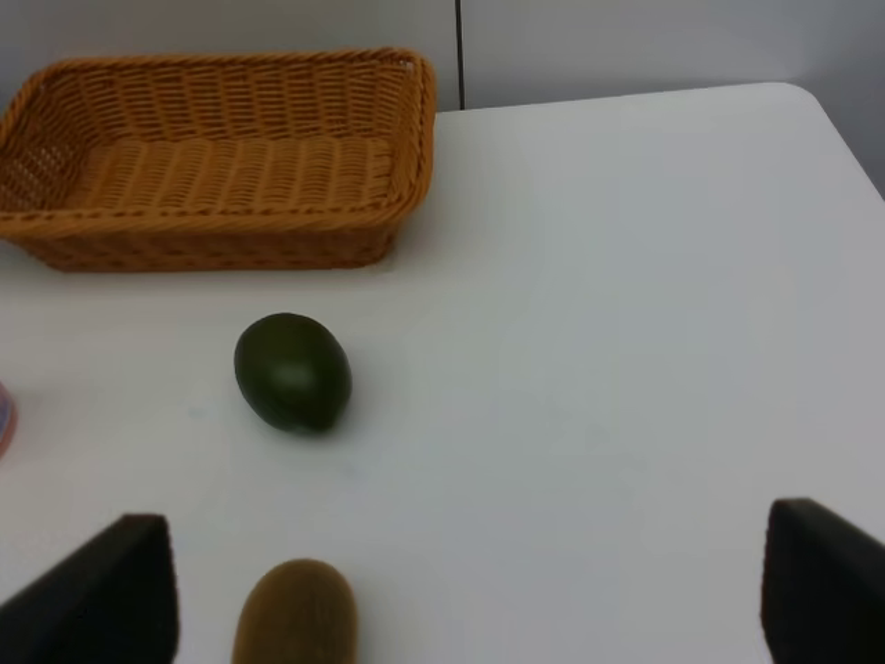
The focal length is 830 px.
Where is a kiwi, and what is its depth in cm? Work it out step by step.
Pixel: (296, 616)
Opposite edges: (242, 611), (357, 611)
Apparent size = 357 - 242 = 115 px
Actual size ~ 4.9 cm
Depth = focal length * actual size / apparent size = 830 * 4.9 / 115 = 35.4 cm
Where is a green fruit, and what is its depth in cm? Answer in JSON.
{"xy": [289, 371], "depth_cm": 43.0}
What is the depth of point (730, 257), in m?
0.549
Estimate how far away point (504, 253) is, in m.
0.563
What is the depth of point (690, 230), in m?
0.570
